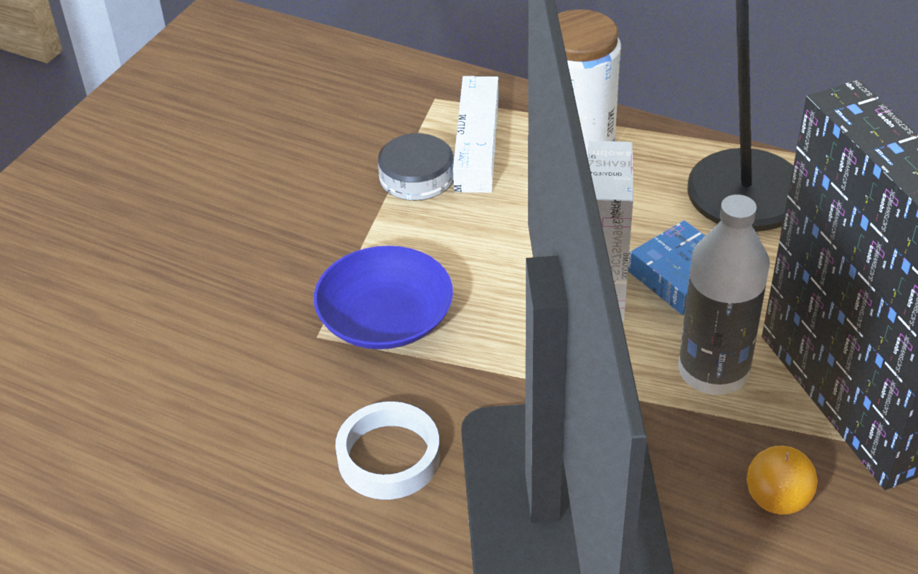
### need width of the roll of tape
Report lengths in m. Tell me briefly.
Around 0.09 meters across.

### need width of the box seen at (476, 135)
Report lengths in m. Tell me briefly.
Around 0.04 meters across.

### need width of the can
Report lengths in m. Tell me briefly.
Around 0.08 meters across.

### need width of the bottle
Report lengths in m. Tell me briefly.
Around 0.07 meters across.

